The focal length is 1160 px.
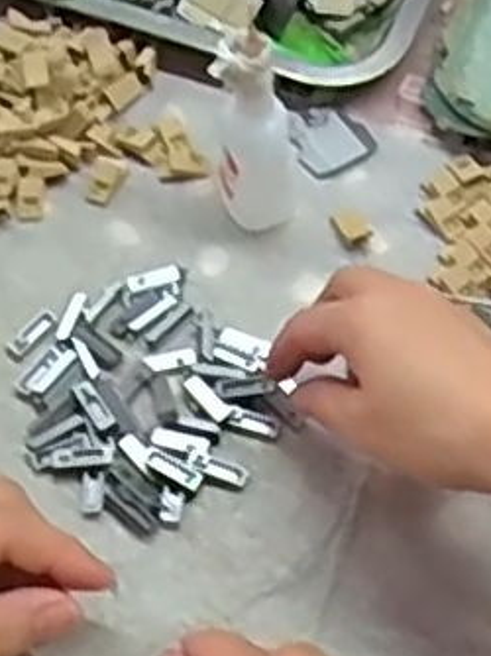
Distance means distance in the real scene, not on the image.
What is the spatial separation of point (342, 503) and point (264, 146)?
0.155 metres

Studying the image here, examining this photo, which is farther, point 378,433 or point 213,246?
point 213,246

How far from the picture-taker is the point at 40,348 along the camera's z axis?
501 mm

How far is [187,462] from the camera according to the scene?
1.540 feet

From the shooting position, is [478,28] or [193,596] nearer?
[193,596]

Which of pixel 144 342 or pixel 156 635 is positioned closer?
pixel 156 635

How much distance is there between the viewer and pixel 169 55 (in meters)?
0.585

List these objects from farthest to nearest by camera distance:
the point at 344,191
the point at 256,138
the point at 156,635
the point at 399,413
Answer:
the point at 344,191
the point at 256,138
the point at 156,635
the point at 399,413

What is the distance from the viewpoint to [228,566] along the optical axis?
0.453m

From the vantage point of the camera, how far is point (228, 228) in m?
0.533

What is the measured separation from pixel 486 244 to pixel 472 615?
0.168m

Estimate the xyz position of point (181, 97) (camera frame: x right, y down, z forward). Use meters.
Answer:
(-0.032, -0.115, 0.576)

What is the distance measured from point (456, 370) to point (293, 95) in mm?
227

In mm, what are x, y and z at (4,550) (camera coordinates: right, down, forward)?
(-82, 76, 403)

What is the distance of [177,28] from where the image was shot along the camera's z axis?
58.1 cm

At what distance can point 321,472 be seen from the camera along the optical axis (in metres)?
0.469

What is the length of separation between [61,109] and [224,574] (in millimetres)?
240

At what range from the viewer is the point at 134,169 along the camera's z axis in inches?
21.71

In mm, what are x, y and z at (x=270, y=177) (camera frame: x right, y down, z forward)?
(11, -67, 514)

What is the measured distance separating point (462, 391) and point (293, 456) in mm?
115

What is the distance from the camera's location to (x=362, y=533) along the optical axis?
455 mm

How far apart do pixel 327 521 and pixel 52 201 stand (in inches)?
7.96

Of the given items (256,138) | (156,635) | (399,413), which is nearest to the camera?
(399,413)
